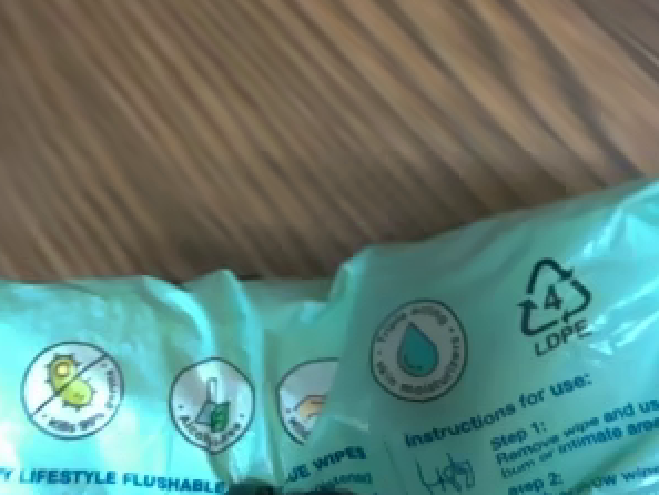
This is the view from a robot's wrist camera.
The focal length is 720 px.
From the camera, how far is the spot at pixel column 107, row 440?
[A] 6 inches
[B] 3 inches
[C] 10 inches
B
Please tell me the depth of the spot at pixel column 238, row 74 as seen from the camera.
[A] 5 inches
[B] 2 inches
A
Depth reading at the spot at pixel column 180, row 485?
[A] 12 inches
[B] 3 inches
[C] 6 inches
B
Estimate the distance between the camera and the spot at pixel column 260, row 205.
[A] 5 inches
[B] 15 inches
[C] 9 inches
A
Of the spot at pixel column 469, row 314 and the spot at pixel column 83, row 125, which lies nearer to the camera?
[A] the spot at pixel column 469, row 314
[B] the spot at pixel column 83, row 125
A
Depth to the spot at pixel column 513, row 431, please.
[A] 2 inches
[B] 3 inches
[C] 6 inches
B
